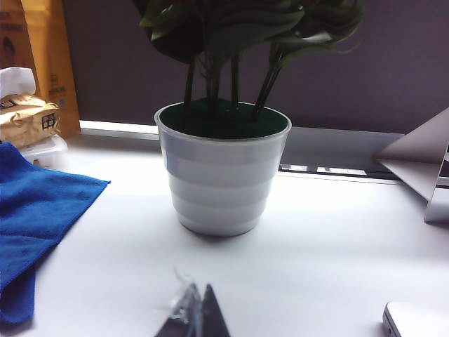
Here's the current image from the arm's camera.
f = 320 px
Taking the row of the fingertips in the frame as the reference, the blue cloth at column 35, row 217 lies above it.
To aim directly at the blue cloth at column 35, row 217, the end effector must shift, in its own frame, down.
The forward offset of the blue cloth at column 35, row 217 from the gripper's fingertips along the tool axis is 24 cm.
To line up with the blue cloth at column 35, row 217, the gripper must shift left.
